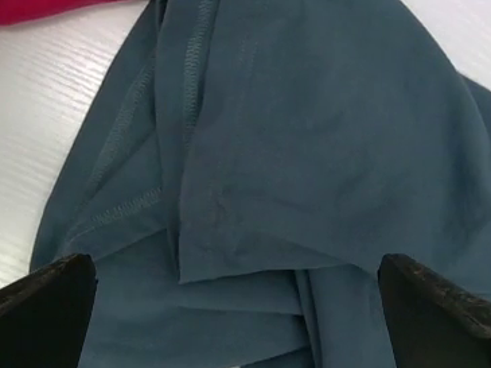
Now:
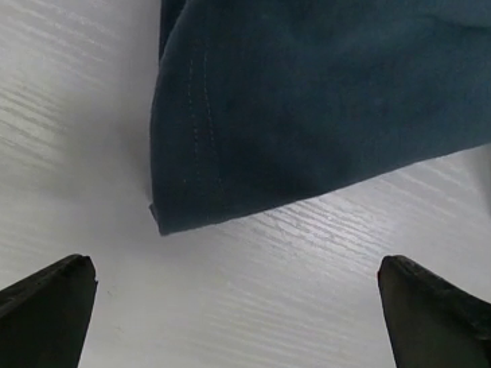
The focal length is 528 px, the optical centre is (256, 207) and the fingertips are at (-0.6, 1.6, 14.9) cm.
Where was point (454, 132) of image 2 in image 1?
[194, 364]
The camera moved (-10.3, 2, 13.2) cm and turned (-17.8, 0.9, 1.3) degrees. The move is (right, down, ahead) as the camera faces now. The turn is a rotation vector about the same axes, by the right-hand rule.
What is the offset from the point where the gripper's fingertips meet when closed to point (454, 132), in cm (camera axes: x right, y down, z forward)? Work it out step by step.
In image 1: (194, 364)
Lens distortion: small
With the camera's turn undone = (194, 364) rotated by (17.8, -0.9, -1.3) degrees = (190, 197)
Shift in x = 190 - 454 = -264 px
Pixels from centre = 190 - 256 = -66 px
Depth = (focal length * move right - pixels from centre * move ahead) / shift = (528 * (-10.3) - (-66) * 13.2) / (-264) = (-5438.4 - (-871.2)) / (-264) = -4567.2 / (-264) = 17.3 cm
Right of the camera = (x - centre x) * depth / focal length = (454 - 256) * 17.3 / 528 = 6.5 cm
Down from the camera = (y - centre y) * depth / focal length = (132 - 207) * 17.3 / 528 = -2.5 cm
Offset = (right, down, depth) - fingertips = (6.5, -2.5, 17.3) - (-0.6, 1.6, 14.9) = (7.1, -4.1, 2.4) cm
Is that point where the fingertips would close? no
